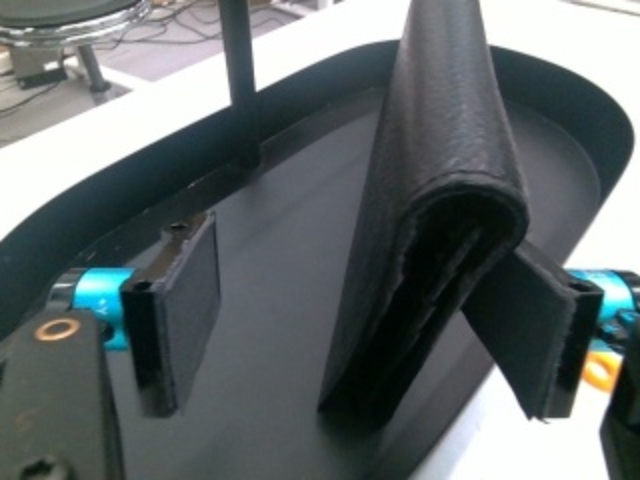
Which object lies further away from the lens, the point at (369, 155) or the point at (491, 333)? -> The point at (369, 155).
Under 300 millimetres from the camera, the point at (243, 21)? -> Yes.
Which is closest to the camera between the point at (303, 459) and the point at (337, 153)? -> The point at (303, 459).
